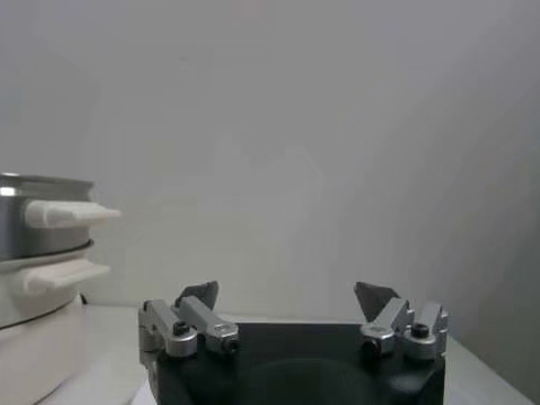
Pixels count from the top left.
1. Which is farther from the spot the photo was taken from, the point at <283, 85> or the point at <132, 380>?
the point at <283, 85>
2. Please determine how far apart the point at <132, 380> and the point at <173, 151> are.
390 mm
3. What's the 3D distance the point at <143, 201> to the point at <283, 85>?
333 mm
4. Give the depth of the point at <396, 76> relative to the camera.
645 mm
5. What's the camera depth reading for the point at <143, 201>?
665 mm
